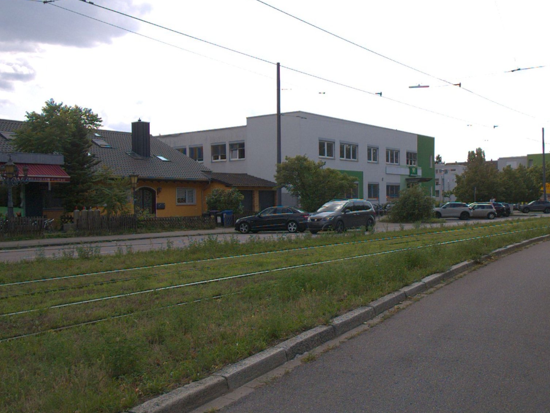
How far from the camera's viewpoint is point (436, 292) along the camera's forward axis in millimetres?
9314

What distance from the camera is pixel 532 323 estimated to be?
23.3 ft

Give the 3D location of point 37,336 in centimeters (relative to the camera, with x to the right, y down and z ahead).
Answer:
(-261, 136, 670)

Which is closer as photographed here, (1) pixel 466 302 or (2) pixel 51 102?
(1) pixel 466 302

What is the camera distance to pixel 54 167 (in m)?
33.5

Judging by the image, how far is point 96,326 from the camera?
23.4 ft

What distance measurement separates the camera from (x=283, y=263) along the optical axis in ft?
47.3

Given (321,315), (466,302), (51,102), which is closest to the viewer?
(321,315)

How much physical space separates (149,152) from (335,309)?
41.9 m

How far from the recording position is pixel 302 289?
8557 millimetres

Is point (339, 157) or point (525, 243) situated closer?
point (525, 243)

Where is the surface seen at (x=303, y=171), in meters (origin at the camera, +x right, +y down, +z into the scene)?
(1.79, -2.13, 37.38)

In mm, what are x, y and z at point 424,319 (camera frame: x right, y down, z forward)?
(1876, 1348, 7336)

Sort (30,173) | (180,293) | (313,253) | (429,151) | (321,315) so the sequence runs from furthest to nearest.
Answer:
(429,151), (30,173), (313,253), (180,293), (321,315)

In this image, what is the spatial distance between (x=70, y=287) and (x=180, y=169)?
36621 millimetres

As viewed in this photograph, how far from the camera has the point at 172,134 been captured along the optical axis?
63659 mm

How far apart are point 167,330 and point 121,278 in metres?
6.26

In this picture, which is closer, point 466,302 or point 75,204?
point 466,302

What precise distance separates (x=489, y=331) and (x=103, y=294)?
627 centimetres

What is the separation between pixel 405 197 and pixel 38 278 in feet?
125

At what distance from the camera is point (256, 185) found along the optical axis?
47522 millimetres

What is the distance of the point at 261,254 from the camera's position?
55.5 ft

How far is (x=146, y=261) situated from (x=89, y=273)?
5.69ft
